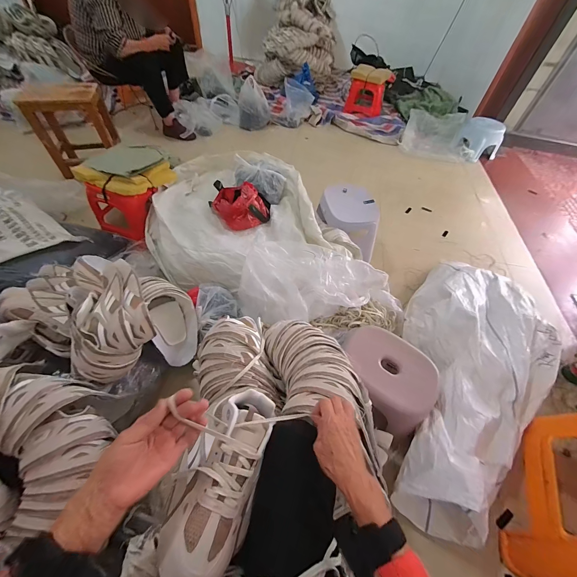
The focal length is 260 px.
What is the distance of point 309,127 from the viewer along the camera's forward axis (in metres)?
2.175

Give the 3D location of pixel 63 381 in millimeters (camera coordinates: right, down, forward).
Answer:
(-521, 214, 608)

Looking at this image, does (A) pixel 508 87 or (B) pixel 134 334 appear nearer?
(B) pixel 134 334

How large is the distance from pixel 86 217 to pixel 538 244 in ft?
7.902

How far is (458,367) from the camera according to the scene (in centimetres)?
80.3

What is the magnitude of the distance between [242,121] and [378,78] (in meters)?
1.159

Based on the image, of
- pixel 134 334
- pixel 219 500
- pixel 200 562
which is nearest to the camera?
pixel 200 562

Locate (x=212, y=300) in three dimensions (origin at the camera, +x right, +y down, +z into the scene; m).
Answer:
(-0.272, 0.043, 0.941)

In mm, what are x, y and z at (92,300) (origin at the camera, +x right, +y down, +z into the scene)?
(-501, 31, 672)

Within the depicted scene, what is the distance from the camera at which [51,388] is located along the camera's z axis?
564 millimetres

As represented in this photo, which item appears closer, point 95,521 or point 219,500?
point 95,521

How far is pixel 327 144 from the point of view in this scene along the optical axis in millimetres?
2118

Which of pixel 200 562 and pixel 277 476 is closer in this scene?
pixel 200 562

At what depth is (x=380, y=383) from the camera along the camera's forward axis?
2.459 feet

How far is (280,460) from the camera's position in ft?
2.494

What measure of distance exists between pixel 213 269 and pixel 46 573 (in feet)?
2.735

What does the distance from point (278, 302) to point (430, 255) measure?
869 millimetres

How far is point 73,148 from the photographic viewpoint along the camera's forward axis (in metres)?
1.655

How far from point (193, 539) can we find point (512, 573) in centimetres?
84.6

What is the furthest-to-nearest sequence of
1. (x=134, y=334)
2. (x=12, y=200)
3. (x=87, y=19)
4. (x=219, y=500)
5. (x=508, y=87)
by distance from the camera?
(x=508, y=87), (x=87, y=19), (x=12, y=200), (x=134, y=334), (x=219, y=500)

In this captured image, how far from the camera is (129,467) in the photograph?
0.987ft

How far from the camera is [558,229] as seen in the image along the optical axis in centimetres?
162.5

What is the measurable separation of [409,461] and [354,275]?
0.543 metres
